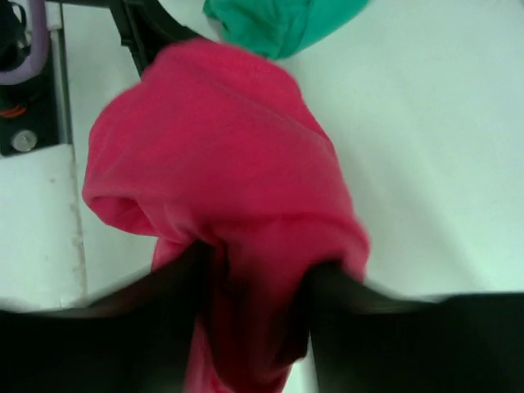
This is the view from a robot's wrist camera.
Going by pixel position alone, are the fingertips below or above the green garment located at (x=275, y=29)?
below
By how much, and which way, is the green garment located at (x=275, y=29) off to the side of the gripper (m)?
right 0.023 m
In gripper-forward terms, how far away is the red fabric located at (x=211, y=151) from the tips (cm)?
1.6 cm
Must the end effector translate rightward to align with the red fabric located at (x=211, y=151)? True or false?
false
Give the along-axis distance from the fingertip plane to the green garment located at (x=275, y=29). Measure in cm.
36.7 cm
